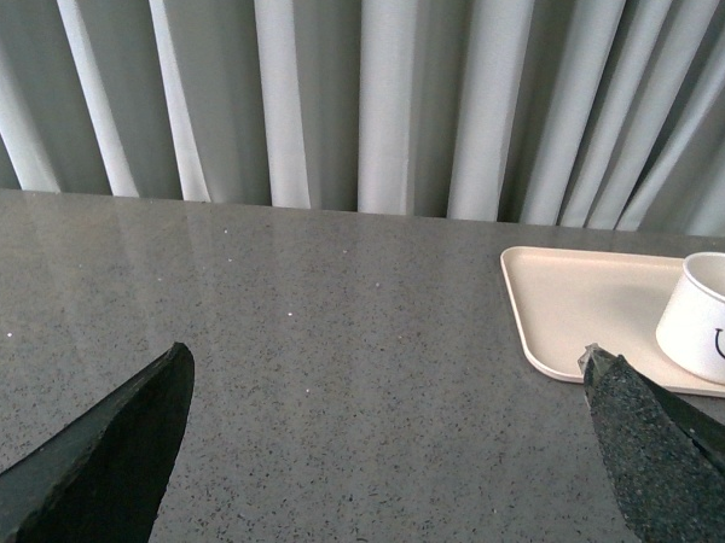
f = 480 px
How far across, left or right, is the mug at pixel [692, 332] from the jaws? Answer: I'd say 28.8 centimetres right.
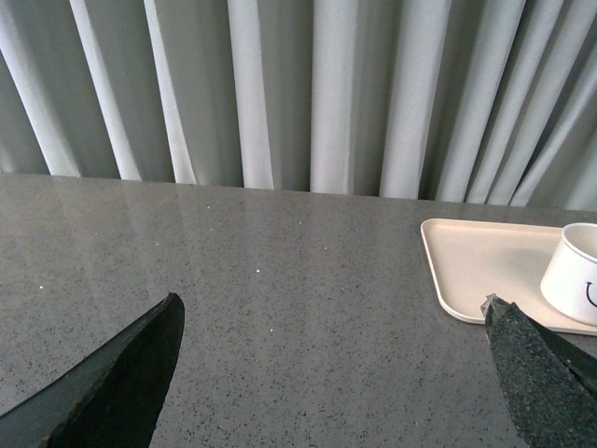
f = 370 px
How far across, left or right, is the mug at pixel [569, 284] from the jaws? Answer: I'd say 28.7 centimetres right.
